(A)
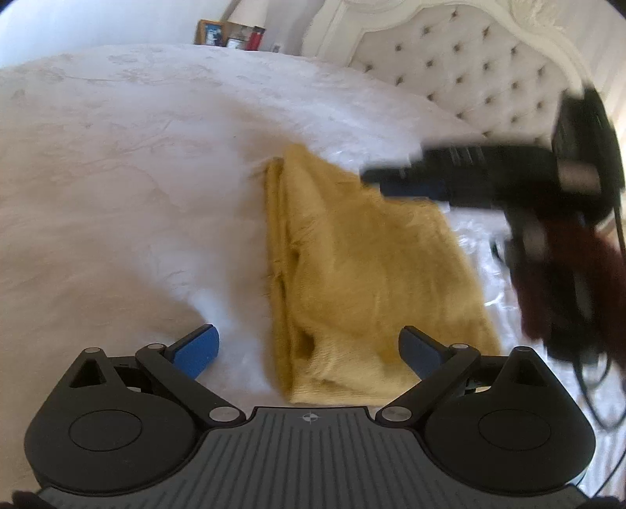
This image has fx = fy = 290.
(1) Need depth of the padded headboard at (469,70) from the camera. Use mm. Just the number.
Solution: 868
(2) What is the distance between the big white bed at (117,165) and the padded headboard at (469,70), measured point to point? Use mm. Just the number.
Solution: 1287
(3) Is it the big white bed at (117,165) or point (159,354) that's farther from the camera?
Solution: big white bed at (117,165)
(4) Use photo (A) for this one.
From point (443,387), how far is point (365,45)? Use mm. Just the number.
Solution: 1360
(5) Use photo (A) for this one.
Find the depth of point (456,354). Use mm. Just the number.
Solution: 85
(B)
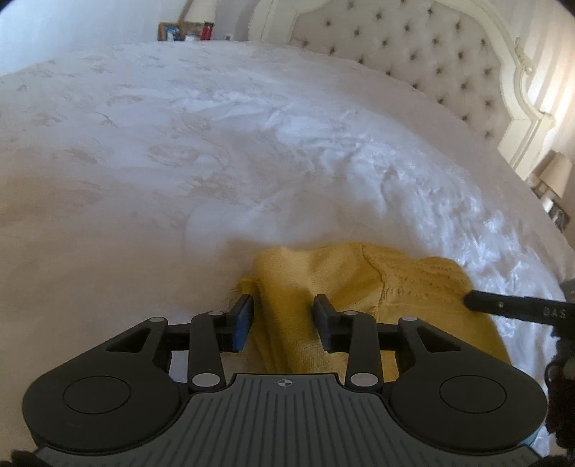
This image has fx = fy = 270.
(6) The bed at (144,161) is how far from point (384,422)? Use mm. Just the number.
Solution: 225
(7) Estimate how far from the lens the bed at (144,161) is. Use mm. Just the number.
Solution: 191
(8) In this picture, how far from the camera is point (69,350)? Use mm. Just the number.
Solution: 85
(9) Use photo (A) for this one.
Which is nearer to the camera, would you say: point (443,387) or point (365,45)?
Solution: point (443,387)
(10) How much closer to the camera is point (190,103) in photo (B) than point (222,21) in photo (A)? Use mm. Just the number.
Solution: 726
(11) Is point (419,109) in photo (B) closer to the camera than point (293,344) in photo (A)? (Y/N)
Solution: N.
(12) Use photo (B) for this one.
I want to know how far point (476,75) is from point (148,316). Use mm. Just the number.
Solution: 1476
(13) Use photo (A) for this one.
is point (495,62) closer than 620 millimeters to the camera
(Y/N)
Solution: N.
